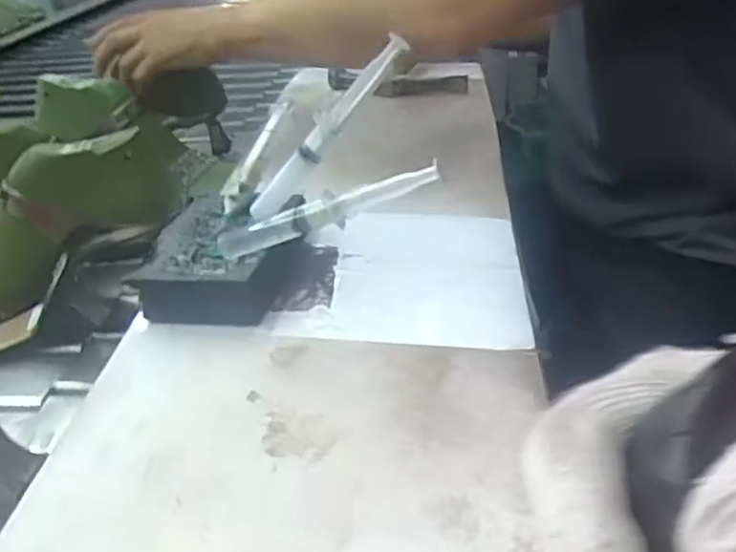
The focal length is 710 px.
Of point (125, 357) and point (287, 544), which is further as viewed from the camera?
point (125, 357)

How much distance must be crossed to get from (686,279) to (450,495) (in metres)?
0.588

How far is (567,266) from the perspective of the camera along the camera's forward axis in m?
0.919

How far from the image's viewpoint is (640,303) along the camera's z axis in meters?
0.839

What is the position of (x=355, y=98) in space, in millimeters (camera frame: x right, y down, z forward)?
(-8, -108, 435)

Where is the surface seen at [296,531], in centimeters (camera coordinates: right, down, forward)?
(-3.0, 10.9, 30.4)

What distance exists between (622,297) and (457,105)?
310 millimetres

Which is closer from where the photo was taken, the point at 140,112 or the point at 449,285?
the point at 449,285

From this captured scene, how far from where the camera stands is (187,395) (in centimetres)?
39.1

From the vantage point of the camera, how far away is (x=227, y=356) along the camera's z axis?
0.417 m

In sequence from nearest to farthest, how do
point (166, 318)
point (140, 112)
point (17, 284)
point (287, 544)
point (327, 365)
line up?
point (287, 544), point (327, 365), point (166, 318), point (17, 284), point (140, 112)

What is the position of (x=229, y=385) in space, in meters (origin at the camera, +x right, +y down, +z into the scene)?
(-0.076, 0.060, 0.392)

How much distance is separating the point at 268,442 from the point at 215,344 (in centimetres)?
9.7

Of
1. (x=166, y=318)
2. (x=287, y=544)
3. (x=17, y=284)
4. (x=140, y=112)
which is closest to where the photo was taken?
(x=287, y=544)

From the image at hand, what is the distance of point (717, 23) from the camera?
71.2 centimetres

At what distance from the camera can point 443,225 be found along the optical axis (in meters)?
0.542

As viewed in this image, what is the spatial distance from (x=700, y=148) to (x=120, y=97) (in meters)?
0.608

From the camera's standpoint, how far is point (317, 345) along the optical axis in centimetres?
42.0

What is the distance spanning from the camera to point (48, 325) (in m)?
0.529

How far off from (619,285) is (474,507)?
622mm

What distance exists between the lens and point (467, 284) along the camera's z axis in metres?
0.487

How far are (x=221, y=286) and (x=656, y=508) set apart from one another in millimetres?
312

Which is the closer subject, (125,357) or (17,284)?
(125,357)
